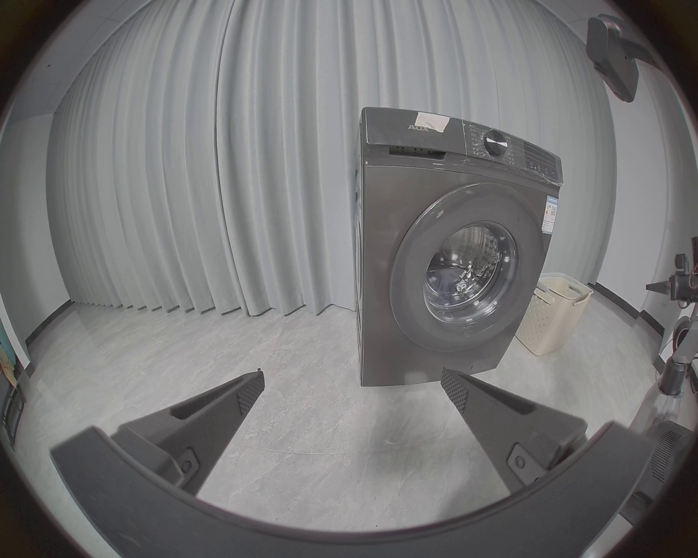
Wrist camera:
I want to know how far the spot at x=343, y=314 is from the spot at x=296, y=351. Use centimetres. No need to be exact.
Roughly 36 centimetres

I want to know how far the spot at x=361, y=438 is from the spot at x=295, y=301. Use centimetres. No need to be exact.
Roughly 80 centimetres

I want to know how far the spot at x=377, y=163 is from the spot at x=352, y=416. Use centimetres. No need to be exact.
Roughly 73 centimetres

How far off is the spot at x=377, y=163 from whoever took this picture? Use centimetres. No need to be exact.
Roughly 33 centimetres

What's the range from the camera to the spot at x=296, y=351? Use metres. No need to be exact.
Roughly 0.83 metres

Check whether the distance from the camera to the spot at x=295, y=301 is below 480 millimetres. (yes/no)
No

